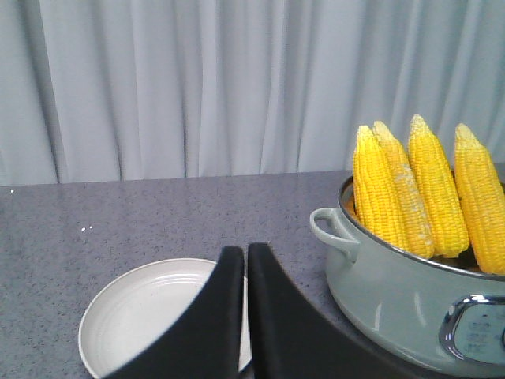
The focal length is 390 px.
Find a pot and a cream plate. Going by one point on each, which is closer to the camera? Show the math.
Pot: at (434, 312), depth ~ 34.8 cm
Cream plate: at (144, 300), depth ~ 46.7 cm
Compare the depths: 34.8 < 46.7
Answer: pot
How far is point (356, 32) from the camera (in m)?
0.736
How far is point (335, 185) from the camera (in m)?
0.780
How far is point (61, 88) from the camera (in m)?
0.699
